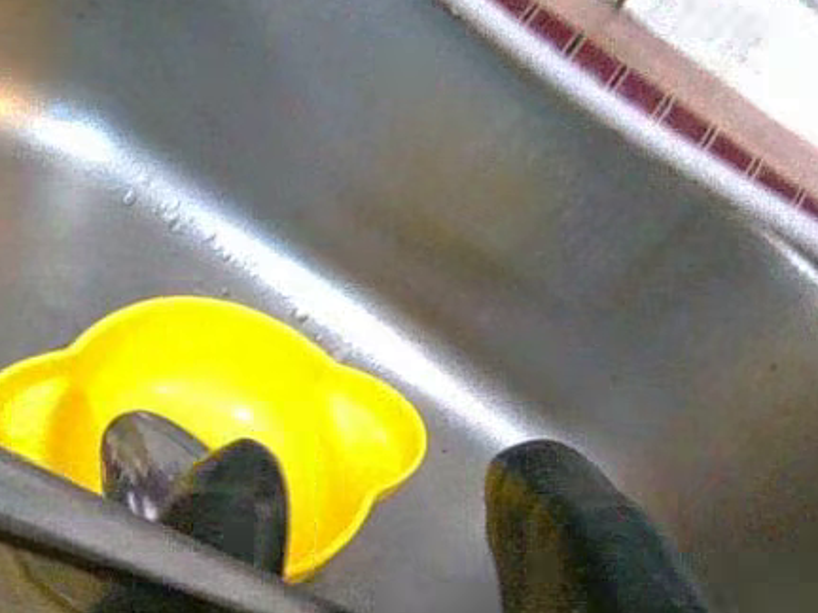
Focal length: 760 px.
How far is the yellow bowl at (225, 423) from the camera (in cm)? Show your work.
True size ≈ 11.1 cm
Endpoints: (58, 348), (386, 496)
Size in pixels = √((386 − 58)² + (496 − 348)²) = 360 px
Depth = focal length × true size / size in pixels = 760 × 11.1 / 360 = 23.4 cm
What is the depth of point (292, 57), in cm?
28.7
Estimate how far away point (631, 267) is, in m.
0.278
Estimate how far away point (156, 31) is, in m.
0.301
